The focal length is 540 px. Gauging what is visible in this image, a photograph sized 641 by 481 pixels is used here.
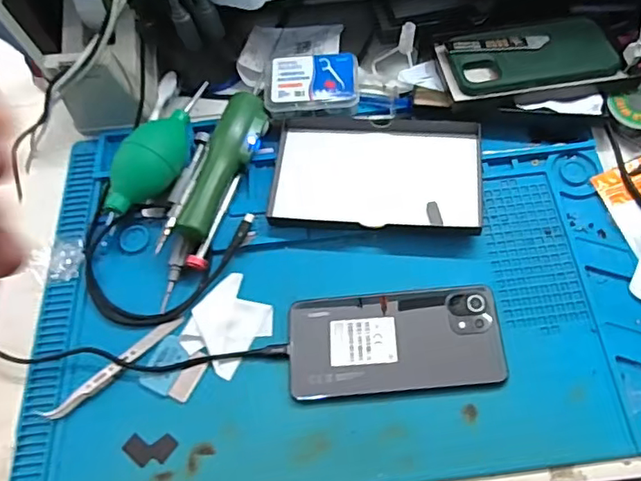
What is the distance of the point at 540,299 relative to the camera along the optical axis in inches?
16.39

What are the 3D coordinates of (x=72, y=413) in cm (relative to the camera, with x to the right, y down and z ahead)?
(-17.8, 12.3, 42.3)

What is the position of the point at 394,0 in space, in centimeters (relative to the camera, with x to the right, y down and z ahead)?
(7.1, -22.9, 49.2)

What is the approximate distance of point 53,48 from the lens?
1.697 feet

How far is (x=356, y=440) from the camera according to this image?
0.394 m

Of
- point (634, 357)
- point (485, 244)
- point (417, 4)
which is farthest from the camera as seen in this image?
point (417, 4)

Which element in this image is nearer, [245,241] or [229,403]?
[229,403]

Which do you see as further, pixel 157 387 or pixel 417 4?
pixel 417 4

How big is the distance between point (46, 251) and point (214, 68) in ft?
0.713

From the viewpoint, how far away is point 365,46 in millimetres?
542

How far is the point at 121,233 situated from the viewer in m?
0.475

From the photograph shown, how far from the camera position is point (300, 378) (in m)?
0.408

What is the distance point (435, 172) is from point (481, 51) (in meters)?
0.125

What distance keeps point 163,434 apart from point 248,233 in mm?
158

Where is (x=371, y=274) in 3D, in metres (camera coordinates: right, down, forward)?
(0.043, 0.026, 0.443)

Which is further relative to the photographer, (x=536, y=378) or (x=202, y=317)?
(x=202, y=317)

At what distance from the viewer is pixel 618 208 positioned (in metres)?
0.434

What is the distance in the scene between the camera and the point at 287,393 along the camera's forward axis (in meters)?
0.409

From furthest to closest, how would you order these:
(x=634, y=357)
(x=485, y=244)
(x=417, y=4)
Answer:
(x=417, y=4) > (x=485, y=244) > (x=634, y=357)

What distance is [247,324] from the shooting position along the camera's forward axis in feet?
1.422

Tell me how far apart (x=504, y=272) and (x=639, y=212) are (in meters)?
0.126

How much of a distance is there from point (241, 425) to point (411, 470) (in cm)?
12.4

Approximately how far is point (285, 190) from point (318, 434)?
199mm
